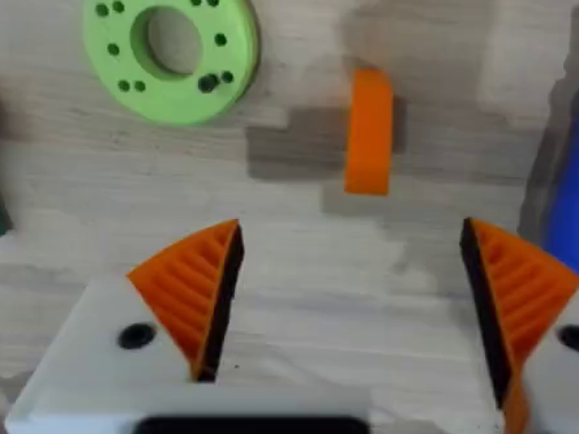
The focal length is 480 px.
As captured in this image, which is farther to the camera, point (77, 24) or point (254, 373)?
point (254, 373)

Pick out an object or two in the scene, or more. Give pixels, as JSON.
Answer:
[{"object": "green ring", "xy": [172, 44]}]

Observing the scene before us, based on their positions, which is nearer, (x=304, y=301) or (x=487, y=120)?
(x=487, y=120)

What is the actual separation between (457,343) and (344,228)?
0.13m

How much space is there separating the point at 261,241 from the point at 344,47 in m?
0.14

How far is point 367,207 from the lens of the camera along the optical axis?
30.6 cm

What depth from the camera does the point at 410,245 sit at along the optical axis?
1.031ft

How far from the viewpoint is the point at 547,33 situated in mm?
245

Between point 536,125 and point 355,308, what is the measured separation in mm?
173

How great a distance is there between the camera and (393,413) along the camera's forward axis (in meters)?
0.39

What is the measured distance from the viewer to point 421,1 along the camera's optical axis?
0.811 feet

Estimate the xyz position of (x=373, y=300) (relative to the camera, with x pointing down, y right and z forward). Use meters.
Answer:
(0.060, 0.060, 0.338)

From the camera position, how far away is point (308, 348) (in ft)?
1.20

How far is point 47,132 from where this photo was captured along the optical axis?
0.31 meters

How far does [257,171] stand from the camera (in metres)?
0.30

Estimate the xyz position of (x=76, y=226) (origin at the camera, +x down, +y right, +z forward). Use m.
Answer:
(0.006, -0.141, 0.337)

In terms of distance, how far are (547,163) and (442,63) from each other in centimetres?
9.2

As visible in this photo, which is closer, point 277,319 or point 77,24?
point 77,24
